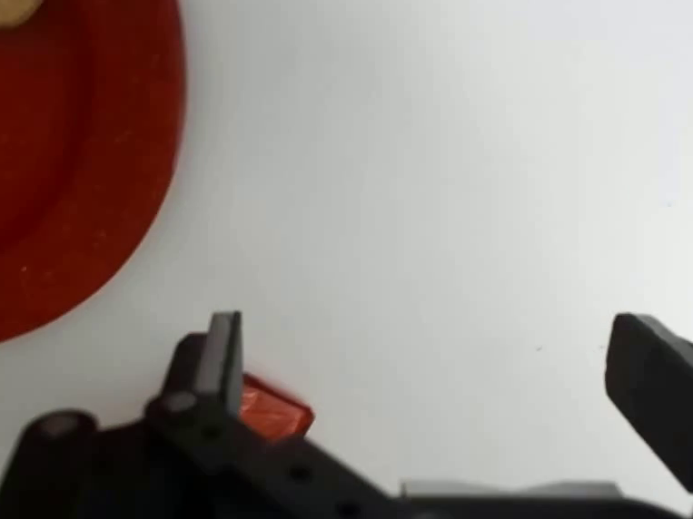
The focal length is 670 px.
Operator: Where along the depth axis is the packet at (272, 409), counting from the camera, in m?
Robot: ~0.332 m
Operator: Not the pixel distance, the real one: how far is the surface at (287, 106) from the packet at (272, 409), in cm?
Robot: ~15.7 cm
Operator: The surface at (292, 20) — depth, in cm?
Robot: ~23.1 cm
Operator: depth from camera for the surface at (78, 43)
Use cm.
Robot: ~23.1 cm
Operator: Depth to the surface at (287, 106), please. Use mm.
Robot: ~248 mm
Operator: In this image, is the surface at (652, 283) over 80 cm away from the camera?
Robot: no
